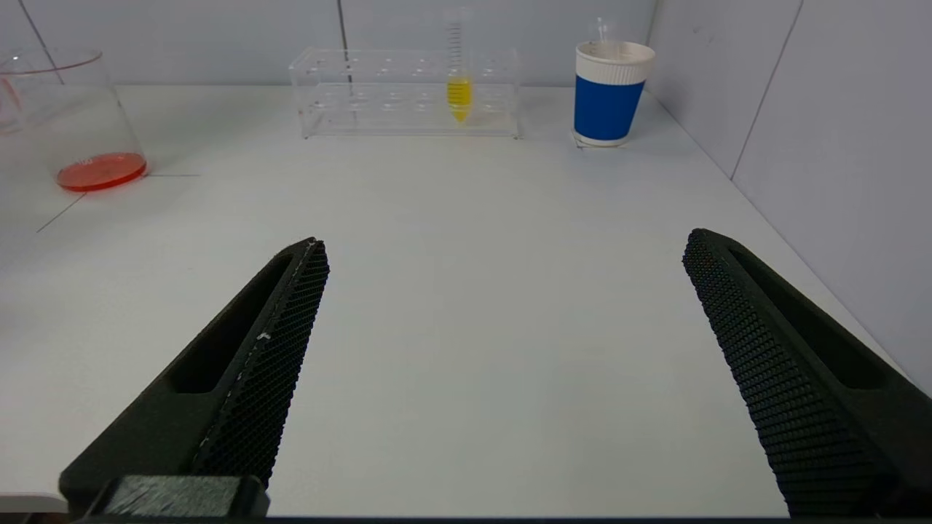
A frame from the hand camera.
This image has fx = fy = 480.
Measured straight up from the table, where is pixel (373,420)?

0 mm.

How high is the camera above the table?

212 mm.

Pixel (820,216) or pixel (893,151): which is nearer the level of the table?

Pixel (820,216).

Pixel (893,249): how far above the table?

51 mm.

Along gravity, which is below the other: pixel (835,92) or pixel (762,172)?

Pixel (762,172).

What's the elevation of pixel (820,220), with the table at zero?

33 mm.

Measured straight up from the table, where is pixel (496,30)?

70 mm.

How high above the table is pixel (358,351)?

0 mm.

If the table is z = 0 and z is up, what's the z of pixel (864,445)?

152 mm.

